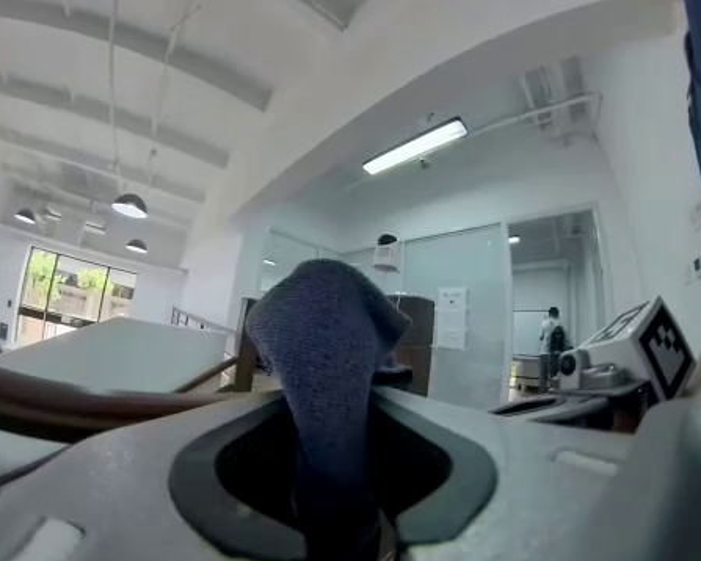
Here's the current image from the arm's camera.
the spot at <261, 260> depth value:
3.0 m
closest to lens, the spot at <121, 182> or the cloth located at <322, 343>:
the cloth located at <322, 343>
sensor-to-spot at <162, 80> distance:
1.8 m
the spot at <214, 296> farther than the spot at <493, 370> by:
0.9 m
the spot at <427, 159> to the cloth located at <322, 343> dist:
2.8 m
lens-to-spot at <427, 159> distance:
2.4 m
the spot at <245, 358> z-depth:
1.6 m
